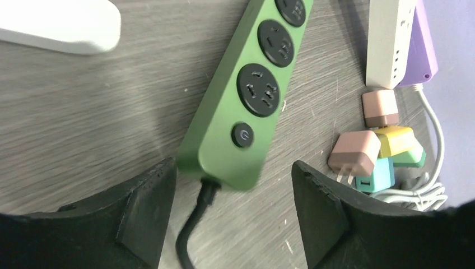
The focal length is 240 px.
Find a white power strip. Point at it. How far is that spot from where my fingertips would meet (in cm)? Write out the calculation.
Where the fingertips would meet: pixel (233, 165), depth ≈ 14.9 cm
White power strip: pixel (391, 12), depth ≈ 26.0 cm
Ahead = object depth - fingertip depth = 26.0 - 14.9 = 11.1 cm
Right of the fingertips ≈ 17.0 cm
Down from the fingertips ≈ -15.2 cm
Straight-line distance = sqrt(ahead^2 + right^2 + down^2) = sqrt(11.1^2 + 17.0^2 + (-15.2)^2) = 25.4 cm
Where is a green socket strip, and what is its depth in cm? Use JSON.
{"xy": [224, 145], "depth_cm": 14.0}
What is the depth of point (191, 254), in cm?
17.6
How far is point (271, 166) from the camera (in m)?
0.222
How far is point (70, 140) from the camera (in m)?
0.140
